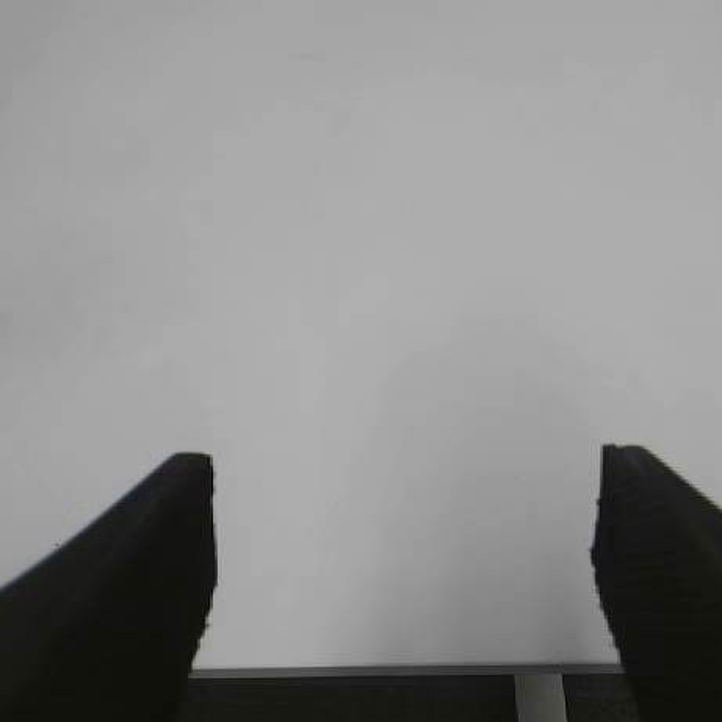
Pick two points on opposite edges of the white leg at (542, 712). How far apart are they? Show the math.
Real size ~ 7.5 cm
Opposite edges: (518, 714), (566, 711)
Size in the image = sqrt((566 - 518)**2 + (714 - 711)**2) = 48 px
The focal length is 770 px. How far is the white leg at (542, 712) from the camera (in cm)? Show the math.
Depth = focal length * real size / size in the image = 770 * 7.5 / 48 = 120.3 cm
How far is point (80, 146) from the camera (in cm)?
52.0
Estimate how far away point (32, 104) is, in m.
0.546
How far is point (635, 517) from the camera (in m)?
0.103
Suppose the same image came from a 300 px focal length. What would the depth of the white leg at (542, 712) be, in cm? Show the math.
Depth = focal length * real size / size in the image = 300 * 7.5 / 48 = 46.9 cm
